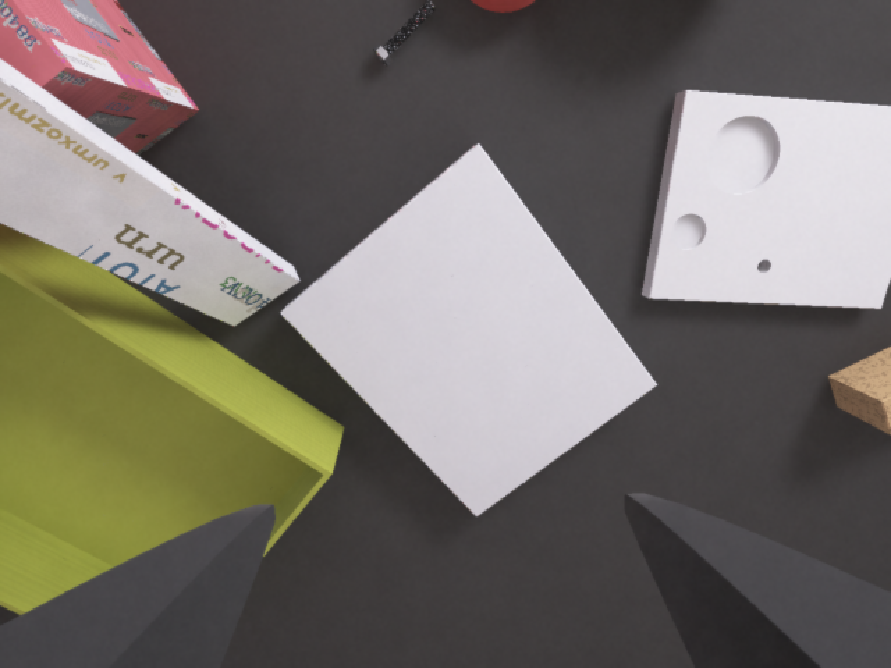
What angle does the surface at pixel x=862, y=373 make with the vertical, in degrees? 0°
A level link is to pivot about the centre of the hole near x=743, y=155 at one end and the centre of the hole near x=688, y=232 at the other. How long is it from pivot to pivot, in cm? 4.9 cm
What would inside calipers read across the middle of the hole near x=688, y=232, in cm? 2.1 cm
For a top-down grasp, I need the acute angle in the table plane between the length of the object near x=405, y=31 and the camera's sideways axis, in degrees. 42°
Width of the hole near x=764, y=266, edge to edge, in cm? 0.8 cm
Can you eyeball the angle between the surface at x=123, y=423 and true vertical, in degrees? 90°
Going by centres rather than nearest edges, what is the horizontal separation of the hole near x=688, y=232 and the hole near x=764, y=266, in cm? 5.4 cm
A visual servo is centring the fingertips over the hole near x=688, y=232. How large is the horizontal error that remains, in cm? 16.2 cm
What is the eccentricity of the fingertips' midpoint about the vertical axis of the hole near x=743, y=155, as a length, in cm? 20.2 cm
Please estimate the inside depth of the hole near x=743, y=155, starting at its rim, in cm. 0.5 cm
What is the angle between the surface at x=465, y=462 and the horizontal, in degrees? 0°
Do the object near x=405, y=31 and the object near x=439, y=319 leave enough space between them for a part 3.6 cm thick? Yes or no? yes
